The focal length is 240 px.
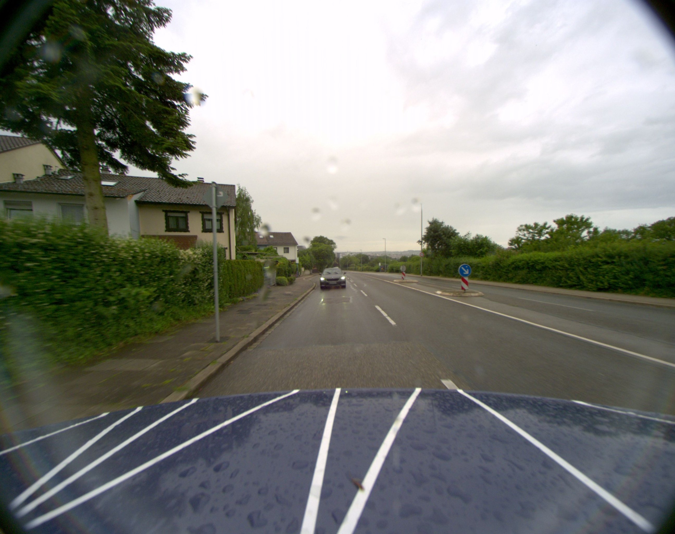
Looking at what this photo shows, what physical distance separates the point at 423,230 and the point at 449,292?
837 inches

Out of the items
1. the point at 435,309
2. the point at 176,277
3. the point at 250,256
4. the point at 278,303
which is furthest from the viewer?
the point at 250,256

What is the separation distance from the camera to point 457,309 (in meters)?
8.55

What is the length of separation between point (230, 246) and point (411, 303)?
14794mm

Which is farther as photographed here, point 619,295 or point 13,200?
point 13,200

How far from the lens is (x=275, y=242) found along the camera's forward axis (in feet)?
161

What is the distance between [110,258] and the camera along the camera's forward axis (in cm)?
436

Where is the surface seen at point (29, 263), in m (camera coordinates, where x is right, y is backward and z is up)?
(-4.27, -3.28, 0.08)

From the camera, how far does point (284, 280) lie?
18.7 meters

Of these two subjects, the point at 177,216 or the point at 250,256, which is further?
the point at 250,256

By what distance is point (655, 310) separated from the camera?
27.3 ft

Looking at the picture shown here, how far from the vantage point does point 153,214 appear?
54.8ft

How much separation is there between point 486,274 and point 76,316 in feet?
82.3

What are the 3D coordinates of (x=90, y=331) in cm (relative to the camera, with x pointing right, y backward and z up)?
(-423, -404, -105)

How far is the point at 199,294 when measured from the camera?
7.11 m

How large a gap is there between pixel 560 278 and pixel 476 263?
9.04 m

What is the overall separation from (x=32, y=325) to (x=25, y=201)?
16925 mm

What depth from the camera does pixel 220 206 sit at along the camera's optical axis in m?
4.47

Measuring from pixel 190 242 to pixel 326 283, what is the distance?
10.3m

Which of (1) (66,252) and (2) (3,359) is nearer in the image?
(2) (3,359)

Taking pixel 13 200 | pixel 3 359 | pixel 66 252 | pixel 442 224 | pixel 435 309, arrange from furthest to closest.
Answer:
pixel 442 224, pixel 13 200, pixel 435 309, pixel 66 252, pixel 3 359

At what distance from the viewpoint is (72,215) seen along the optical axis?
1392 cm

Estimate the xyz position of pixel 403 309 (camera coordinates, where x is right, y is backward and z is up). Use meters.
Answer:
(2.41, -8.80, -1.46)
